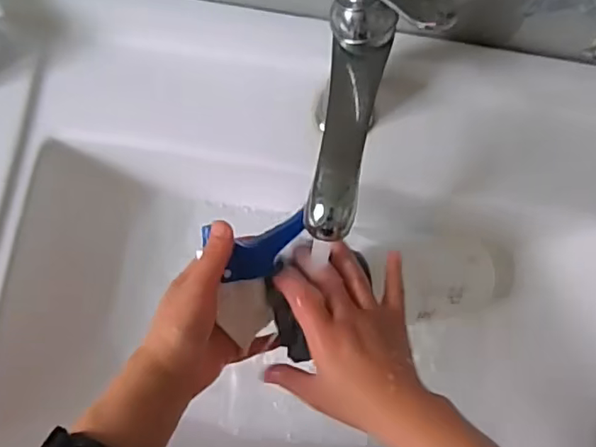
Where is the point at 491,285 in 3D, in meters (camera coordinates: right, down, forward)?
(0.192, 0.064, 0.559)

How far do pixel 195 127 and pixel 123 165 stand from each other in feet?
0.266

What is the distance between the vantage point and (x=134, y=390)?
35.6 centimetres

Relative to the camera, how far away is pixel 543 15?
1.507ft

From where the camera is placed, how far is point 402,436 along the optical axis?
37.1 centimetres

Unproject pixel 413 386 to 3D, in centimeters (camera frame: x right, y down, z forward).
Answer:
(8.3, 11.8, 39.6)

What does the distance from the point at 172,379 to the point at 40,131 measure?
279 millimetres

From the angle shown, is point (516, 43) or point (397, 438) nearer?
point (397, 438)

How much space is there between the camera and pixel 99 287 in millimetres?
539

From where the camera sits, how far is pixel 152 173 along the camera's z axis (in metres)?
0.570

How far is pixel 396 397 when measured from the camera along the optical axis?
0.382 m

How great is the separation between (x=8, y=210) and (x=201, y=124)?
0.647ft

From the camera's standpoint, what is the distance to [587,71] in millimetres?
534

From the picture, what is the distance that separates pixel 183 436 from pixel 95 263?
7.61 inches

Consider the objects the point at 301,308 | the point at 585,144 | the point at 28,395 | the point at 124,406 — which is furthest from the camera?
the point at 585,144

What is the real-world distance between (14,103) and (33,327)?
0.661 ft

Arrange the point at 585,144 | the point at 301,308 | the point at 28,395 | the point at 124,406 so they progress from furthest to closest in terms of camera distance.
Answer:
the point at 585,144
the point at 28,395
the point at 301,308
the point at 124,406

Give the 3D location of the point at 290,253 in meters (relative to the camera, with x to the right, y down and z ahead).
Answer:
(-0.007, 0.027, 0.460)

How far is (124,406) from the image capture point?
1.150 feet

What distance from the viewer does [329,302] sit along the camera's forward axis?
1.365ft

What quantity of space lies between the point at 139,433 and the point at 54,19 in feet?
1.227

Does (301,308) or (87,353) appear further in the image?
(87,353)
